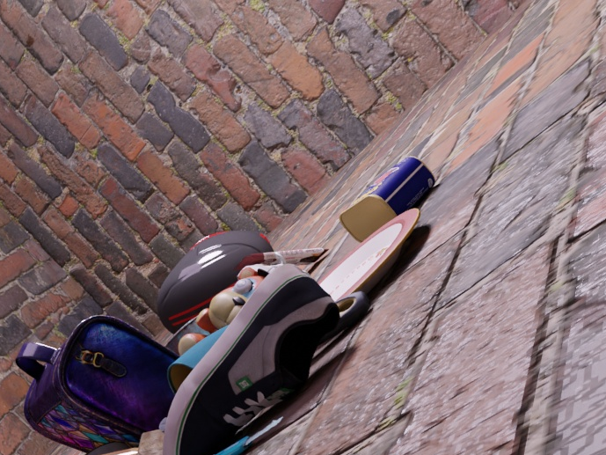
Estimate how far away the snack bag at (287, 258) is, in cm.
134.6
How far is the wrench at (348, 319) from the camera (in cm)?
84.2
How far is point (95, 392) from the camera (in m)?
1.01
